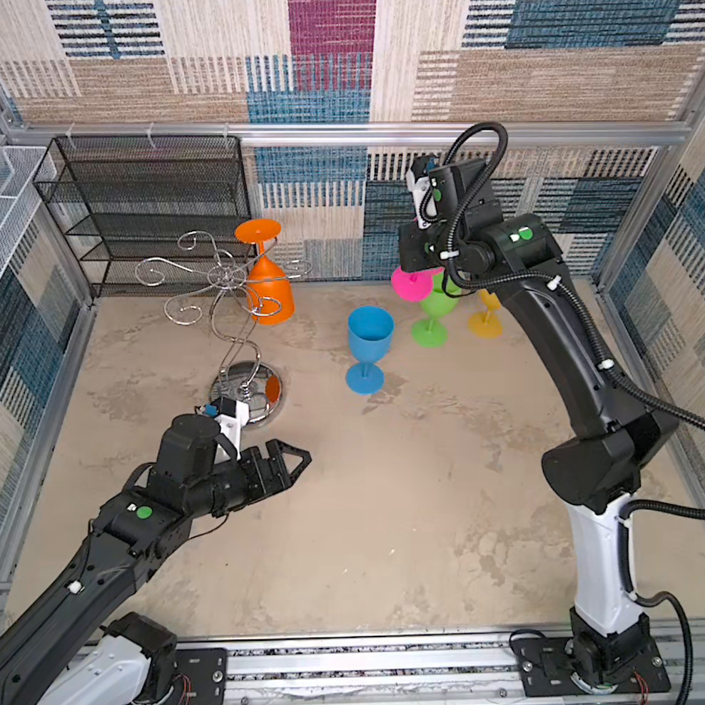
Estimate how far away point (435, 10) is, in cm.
83.5
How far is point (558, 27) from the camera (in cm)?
85.9
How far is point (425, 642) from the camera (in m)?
0.787
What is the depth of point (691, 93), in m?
0.948
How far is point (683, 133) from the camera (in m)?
0.971
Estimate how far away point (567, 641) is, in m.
0.771
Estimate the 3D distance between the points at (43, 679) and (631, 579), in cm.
61.1
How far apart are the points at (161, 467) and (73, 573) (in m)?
0.134
